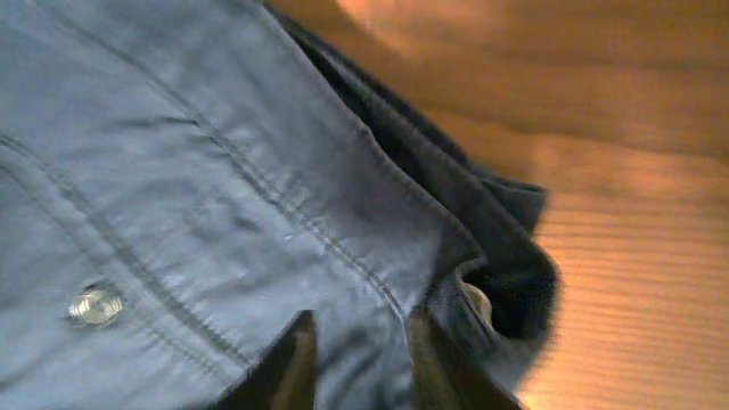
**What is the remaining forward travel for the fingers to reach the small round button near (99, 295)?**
0.053 metres

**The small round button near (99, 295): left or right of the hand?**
Left

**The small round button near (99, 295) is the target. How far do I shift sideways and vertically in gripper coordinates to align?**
Left 0.111 metres, then down 0.029 metres

